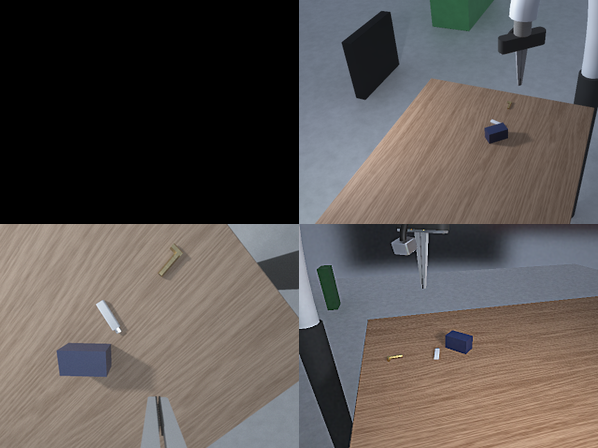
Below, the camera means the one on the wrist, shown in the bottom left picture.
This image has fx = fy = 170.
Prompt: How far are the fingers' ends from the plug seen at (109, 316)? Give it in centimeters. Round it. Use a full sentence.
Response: The straight-line distance between the gripper tips and the plug seen at (109, 316) is 16 centimeters.

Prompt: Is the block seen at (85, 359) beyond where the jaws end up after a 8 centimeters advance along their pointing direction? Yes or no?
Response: yes

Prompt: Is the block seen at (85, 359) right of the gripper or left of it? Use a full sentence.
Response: To line up with the block seen at (85, 359), the gripper must shift left.

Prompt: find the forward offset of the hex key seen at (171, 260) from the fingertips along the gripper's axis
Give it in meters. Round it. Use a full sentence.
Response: The remaining forward travel before the fingers are even with the hex key seen at (171, 260) is 0.15 meters.

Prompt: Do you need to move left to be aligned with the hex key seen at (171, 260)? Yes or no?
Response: no

